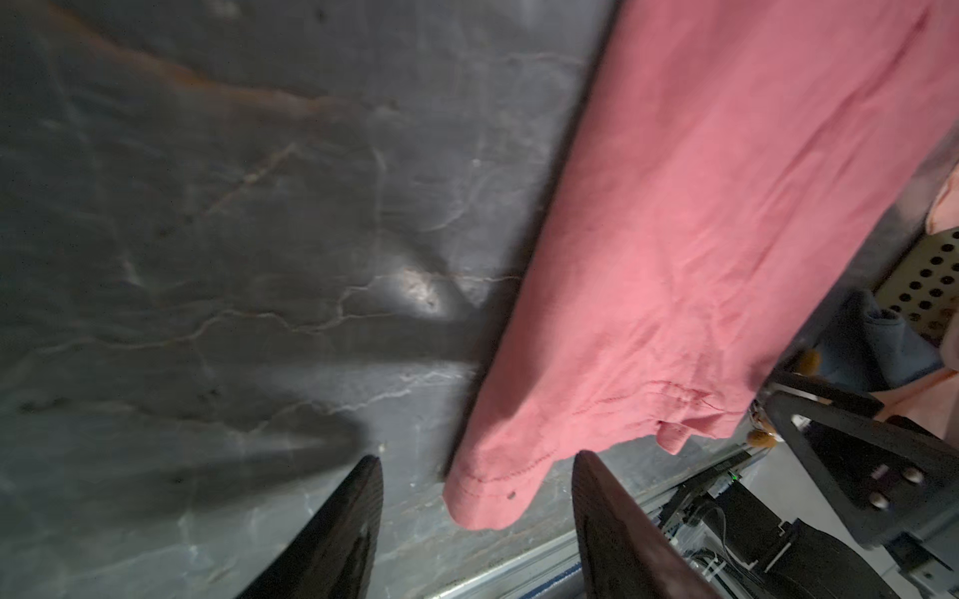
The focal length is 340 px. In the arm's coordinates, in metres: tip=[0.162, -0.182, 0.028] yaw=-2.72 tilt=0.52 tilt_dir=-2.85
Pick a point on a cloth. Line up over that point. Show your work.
Cloth: pixel (767, 115)
Where the gripper would land: (444, 421)
Gap right in the picture ≈ 0.099 m
Gap up in the picture ≈ 0.083 m
Picture right, in the arm's axes = (cos(yaw), sin(yaw)) = (cos(-2.72), sin(-2.72)) = (-0.912, -0.409)
Picture up, in the arm's axes = (-sin(yaw), cos(yaw)) = (0.409, -0.912)
Move = gap right * picture right + gap up * picture up = 0.099 * (-0.912, -0.409) + 0.083 * (0.409, -0.912) = (-0.056, -0.116) m
Goal = tip + move = (0.162, -0.182) + (-0.056, -0.116) = (0.106, -0.298) m
Length of the move = sqrt((-0.056)^2 + (-0.116)^2) = 0.129 m
Already lined up (within 0.02 m)? 0.129 >= 0.02, so no
